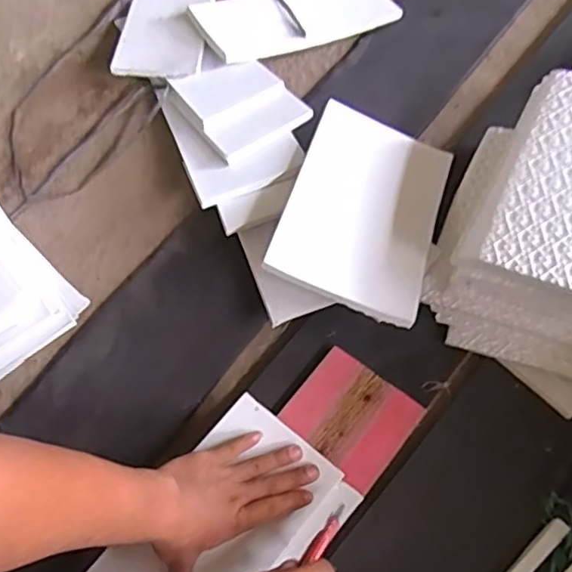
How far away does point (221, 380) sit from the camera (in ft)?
2.27

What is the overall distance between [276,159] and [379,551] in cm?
45.8

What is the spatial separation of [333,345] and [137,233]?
28.8 centimetres

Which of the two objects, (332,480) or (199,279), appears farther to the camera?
(199,279)

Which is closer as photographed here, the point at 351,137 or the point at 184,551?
the point at 184,551

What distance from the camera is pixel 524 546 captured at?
0.62 m

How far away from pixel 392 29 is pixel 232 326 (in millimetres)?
501

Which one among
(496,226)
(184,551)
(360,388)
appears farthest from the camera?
(360,388)

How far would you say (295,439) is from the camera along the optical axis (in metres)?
0.62

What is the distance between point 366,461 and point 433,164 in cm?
37.1

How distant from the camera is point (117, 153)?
2.643 feet

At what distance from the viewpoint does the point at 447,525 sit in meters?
0.62

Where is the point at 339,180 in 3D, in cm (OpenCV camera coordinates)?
(6.3, -12.4, 71.9)

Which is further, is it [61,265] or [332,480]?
[61,265]

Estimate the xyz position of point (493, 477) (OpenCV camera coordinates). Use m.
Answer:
(0.223, 0.207, 0.643)

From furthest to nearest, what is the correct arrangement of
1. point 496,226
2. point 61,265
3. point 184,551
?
point 61,265 → point 496,226 → point 184,551

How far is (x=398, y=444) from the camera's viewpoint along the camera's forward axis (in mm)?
648

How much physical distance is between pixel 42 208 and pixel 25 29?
0.30m

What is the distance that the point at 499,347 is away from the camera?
0.67 m

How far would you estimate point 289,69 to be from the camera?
0.89m

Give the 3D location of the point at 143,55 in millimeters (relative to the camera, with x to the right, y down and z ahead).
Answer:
(-191, -307, 813)

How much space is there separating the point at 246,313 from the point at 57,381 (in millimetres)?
233

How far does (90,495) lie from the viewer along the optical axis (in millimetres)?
397
